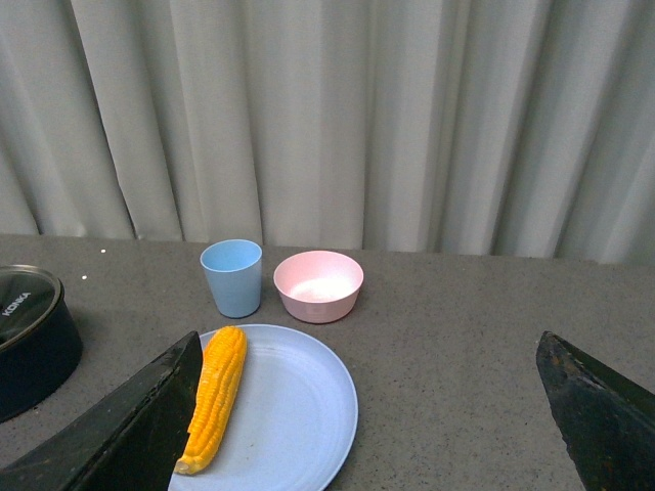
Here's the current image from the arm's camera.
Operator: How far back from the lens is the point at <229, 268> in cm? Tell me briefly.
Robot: The depth of the point at <229, 268> is 55.3cm.
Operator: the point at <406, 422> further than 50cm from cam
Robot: No
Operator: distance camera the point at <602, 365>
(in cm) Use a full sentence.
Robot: The point at <602, 365> has a depth from the camera of 8.5cm.
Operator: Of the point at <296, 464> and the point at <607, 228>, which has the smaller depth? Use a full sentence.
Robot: Comparing the point at <296, 464> and the point at <607, 228>, the smaller distance from the camera belongs to the point at <296, 464>.
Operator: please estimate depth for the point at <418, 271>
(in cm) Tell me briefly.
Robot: Measured from the camera, the point at <418, 271> is 63.2cm away.
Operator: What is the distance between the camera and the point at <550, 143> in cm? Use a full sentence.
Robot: The range from the camera to the point at <550, 143> is 59.3cm.
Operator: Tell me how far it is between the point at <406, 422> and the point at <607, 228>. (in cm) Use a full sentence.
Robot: Between the point at <406, 422> and the point at <607, 228>, the distance is 48.2cm.
